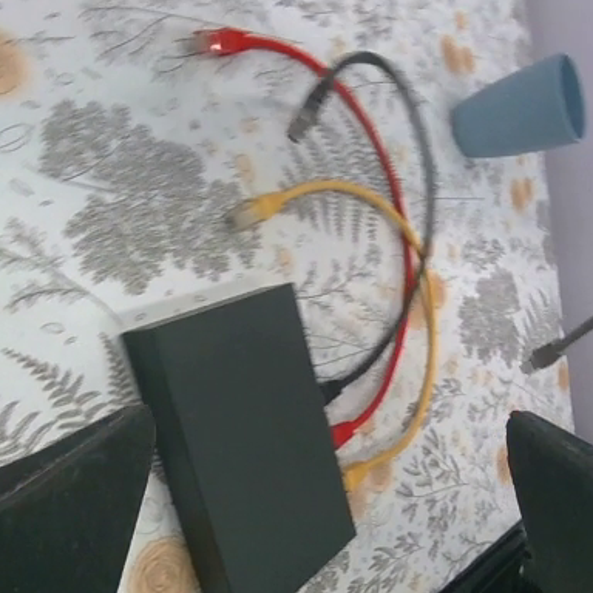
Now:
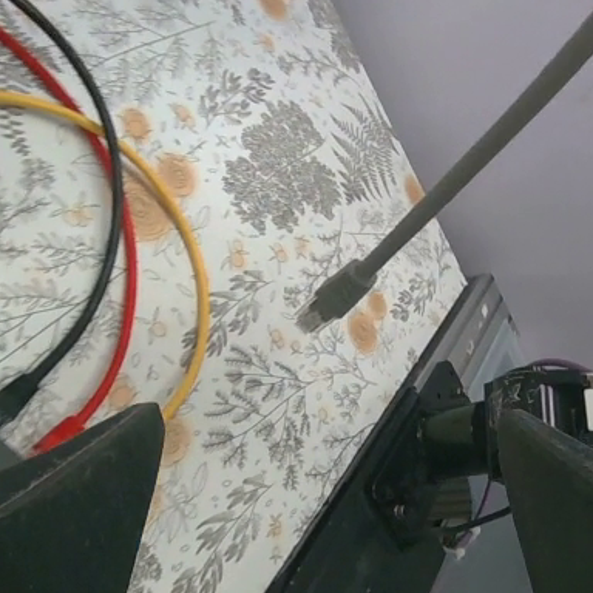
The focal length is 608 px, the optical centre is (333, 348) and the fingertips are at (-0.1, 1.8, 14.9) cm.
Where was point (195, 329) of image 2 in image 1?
[416, 403]
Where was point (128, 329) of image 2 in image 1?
[388, 384]
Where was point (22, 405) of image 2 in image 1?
[332, 398]
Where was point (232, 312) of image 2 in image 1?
[437, 403]
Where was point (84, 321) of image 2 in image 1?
[367, 363]
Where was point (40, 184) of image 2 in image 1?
[373, 262]
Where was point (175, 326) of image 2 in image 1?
[407, 394]
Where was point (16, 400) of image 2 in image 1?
[331, 393]
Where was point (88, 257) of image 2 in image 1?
[380, 321]
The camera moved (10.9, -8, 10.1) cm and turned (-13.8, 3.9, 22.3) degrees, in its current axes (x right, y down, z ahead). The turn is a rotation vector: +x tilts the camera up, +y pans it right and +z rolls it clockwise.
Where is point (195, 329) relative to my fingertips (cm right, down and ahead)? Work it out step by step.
In image 1: (416, 403)
Lens distortion: small
Without the rotation = (416, 403) rotated by (13.8, -3.9, -22.3) degrees = (362, 231)
Parallax in x = 362 − 195 = 167 px
Pixels from centre = 362 − 333 = 29 px
Depth = (focal length × move right − pixels from centre × move ahead) ÷ parallax = (608 × 10.9 − 29 × 10.1) ÷ 167 = (6627.2 − 292.9) ÷ 167 = 6334.3 ÷ 167 = 37.9 cm
Right of the camera = (x − centre x) × depth ÷ focal length = (195 − 333) × 37.9 ÷ 608 = -8.6 cm
Down from the camera = (y − centre y) × depth ÷ focal length = (329 − 348) × 37.9 ÷ 608 = -1.2 cm
From the fingertips = (right, down, depth) − fingertips = (-8.6, -1.2, 37.9) − (-0.1, 1.8, 14.9) = (-8.5, -3.0, 23.0) cm
Between the fingers? no
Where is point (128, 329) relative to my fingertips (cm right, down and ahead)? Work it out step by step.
In image 1: (388, 384)
Lens distortion: small
Without the rotation = (388, 384) rotated by (13.8, -3.9, -22.3) degrees = (329, 224)
Parallax in x = 329 − 128 = 201 px
Pixels from centre = 329 − 333 = -4 px
Depth = (focal length × move right − pixels from centre × move ahead) ÷ parallax = (608 × 10.9 − (-4) × 10.1) ÷ 201 = (6627.2 − (-40.4)) ÷ 201 = 6667.6 ÷ 201 = 33.2 cm
Right of the camera = (x − centre x) × depth ÷ focal length = (128 − 333) × 33.2 ÷ 608 = -11.2 cm
Down from the camera = (y − centre y) × depth ÷ focal length = (329 − 348) × 33.2 ÷ 608 = -1.0 cm
From the fingertips = (right, down, depth) − fingertips = (-11.2, -1.0, 33.2) − (-0.1, 1.8, 14.9) = (-11.1, -2.8, 18.3) cm
Between the fingers? no
